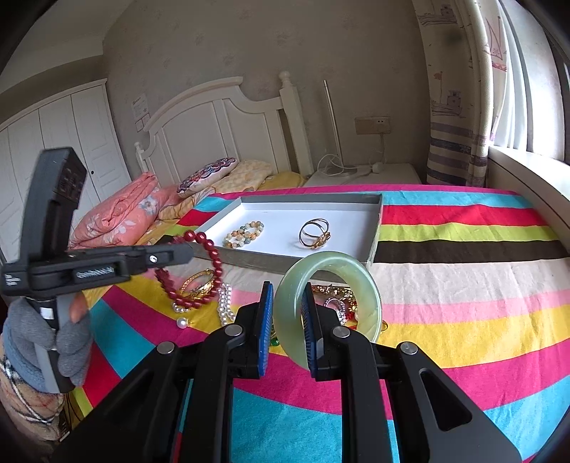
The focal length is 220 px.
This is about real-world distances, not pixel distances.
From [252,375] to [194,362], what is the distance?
0.070 feet

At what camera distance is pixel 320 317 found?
0.089 metres

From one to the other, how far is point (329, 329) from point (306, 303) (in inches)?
0.82

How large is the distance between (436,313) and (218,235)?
0.356m

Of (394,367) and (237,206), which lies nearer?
(394,367)

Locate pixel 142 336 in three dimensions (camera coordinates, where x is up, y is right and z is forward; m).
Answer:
(-0.129, -0.184, 0.214)

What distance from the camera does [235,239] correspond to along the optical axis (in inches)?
14.12

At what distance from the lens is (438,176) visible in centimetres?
64.5

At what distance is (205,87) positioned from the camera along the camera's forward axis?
3.373ft

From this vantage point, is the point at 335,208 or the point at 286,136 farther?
the point at 286,136

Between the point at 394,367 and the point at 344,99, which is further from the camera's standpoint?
the point at 344,99

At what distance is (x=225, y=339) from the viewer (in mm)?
70

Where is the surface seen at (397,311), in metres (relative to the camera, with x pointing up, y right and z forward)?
(-0.071, 0.103, 0.179)

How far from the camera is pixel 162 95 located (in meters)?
1.219

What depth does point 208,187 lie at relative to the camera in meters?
1.009

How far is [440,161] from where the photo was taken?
615 millimetres

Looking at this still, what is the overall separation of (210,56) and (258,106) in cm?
53.1

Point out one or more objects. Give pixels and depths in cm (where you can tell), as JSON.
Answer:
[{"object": "loose pearl", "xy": [182, 323], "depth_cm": 21.4}, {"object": "jade bangle", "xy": [360, 281]}, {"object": "red bead bracelet", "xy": [214, 256]}, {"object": "pearl strand", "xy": [224, 306]}]
